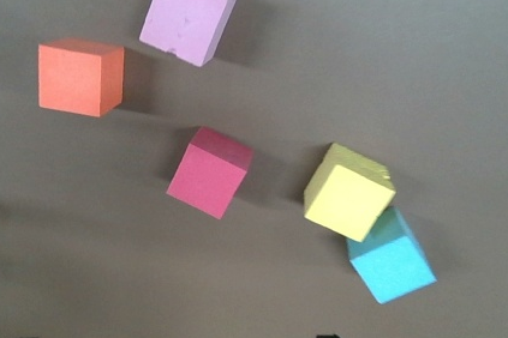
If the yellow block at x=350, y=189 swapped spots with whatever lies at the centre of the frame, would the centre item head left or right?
right

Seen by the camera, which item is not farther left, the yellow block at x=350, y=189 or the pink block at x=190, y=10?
the yellow block

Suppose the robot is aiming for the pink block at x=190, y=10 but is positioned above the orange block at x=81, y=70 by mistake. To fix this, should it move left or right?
right

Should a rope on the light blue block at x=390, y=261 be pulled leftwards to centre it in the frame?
yes

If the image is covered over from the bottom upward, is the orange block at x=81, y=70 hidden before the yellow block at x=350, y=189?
no

